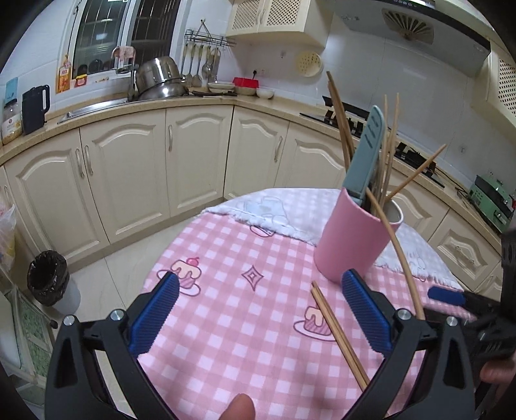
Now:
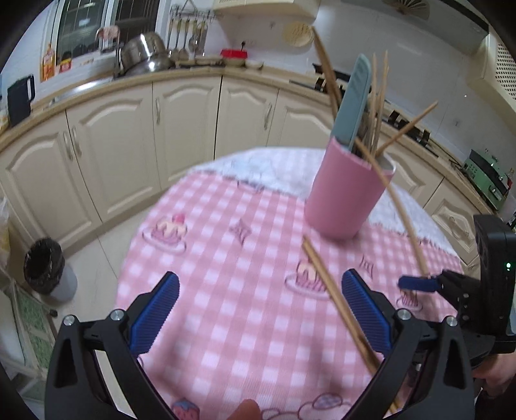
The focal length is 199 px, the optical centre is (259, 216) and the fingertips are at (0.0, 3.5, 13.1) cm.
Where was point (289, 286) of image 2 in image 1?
[297, 330]
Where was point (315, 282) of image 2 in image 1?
[322, 326]
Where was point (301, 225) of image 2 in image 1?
[310, 271]
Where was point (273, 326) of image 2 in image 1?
[281, 367]
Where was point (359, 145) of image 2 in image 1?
[369, 195]
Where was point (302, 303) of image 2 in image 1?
[309, 346]
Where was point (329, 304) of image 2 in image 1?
[334, 346]
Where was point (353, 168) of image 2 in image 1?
[363, 219]
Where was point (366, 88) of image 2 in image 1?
[379, 141]
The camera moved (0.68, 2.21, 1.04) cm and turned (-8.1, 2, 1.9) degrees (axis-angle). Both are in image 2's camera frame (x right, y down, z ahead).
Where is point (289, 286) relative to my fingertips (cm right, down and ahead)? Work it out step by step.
In image 1: (297, 330)
Lens distortion: too large to triangulate
Estimated depth ≈ 18.4 cm
Right of the camera ≈ 2.9 cm
Down from the camera ≈ 6.8 cm
Offset = (right, down, depth) - fingertips = (2.9, 6.8, 18.4) - (0.0, 3.5, 13.1) = (2.9, 3.3, 5.3) cm
Between the fingers? no
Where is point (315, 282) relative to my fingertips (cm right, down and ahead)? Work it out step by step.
In image 1: (322, 326)
Lens distortion: too large to triangulate
Estimated depth ≈ 19.1 cm
Right of the camera ≈ 5.8 cm
Down from the camera ≈ 6.8 cm
Offset = (right, down, depth) - fingertips = (5.8, 6.8, 19.1) - (0.0, 3.5, 13.1) = (5.8, 3.3, 6.0) cm
Between the fingers? no
